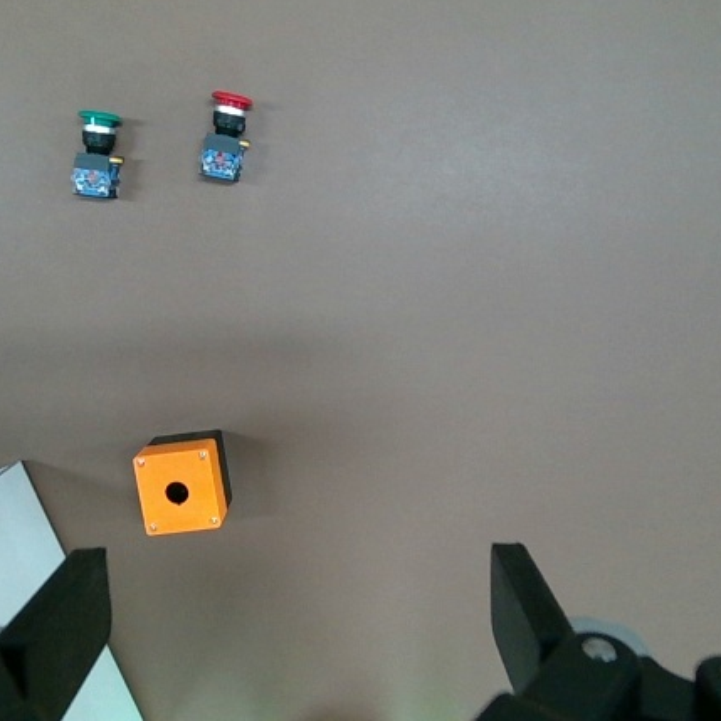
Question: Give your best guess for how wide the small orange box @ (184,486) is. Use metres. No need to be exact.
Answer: ~0.08 metres

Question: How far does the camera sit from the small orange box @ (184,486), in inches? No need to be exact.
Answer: ~24 inches

